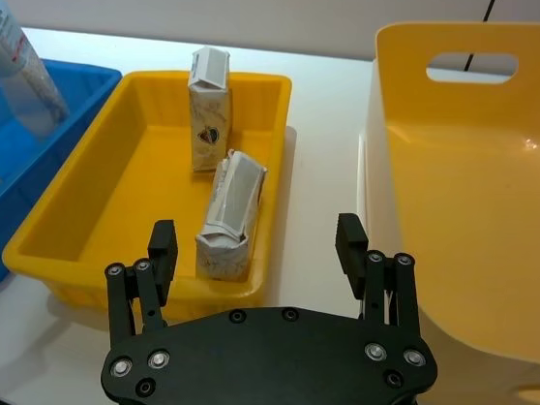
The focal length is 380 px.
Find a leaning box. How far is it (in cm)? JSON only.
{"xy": [232, 212], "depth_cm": 19.7}
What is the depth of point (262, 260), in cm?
23.4
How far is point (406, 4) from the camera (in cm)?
47.0
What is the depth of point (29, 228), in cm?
26.5
